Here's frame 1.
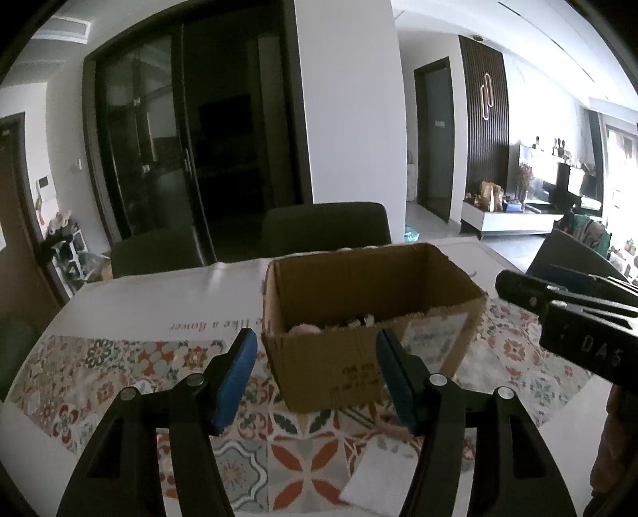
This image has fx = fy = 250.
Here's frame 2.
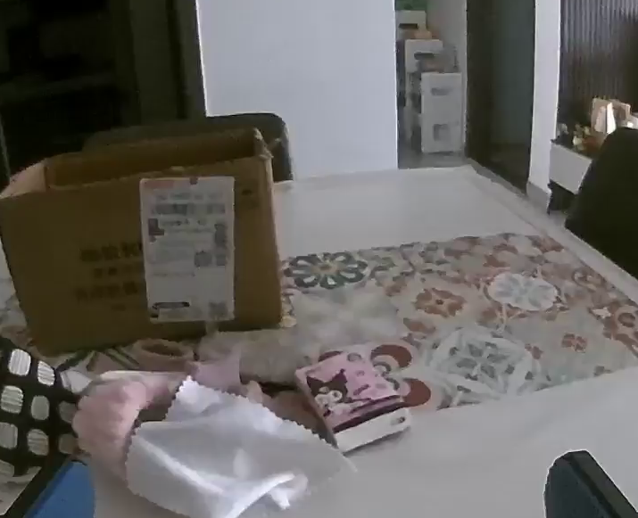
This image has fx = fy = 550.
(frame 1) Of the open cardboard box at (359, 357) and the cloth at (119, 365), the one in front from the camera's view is the open cardboard box.
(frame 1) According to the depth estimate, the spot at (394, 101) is 113.0 centimetres from the camera.
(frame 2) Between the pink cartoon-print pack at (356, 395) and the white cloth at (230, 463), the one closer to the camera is the white cloth.
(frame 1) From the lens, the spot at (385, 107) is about 114.8 centimetres away.
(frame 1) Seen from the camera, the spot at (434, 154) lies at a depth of 282.3 centimetres.
